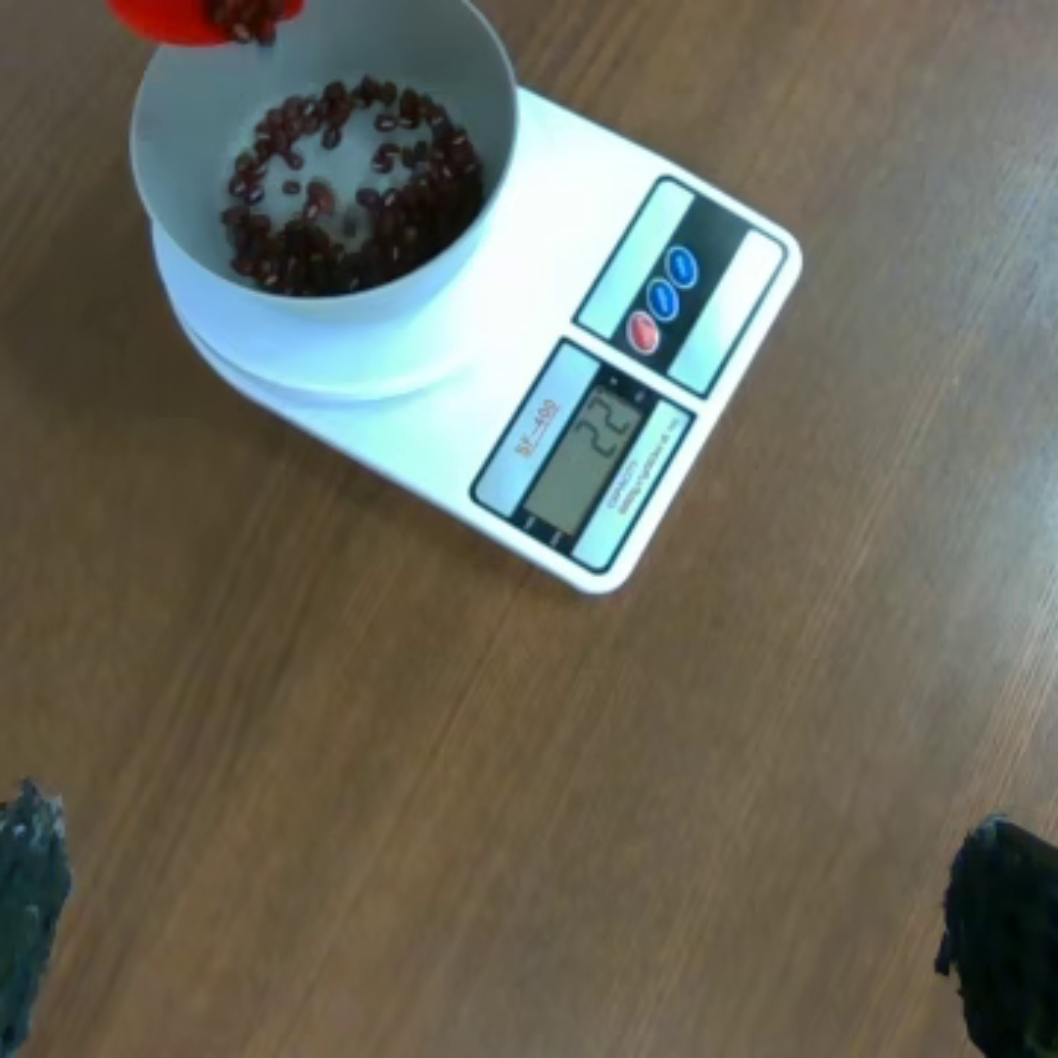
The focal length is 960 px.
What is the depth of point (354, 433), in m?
0.34
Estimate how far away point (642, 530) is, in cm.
33.3
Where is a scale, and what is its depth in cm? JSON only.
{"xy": [530, 401], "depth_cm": 33.7}
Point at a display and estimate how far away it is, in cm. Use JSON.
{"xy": [574, 474], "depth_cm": 33.5}
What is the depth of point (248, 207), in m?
0.33
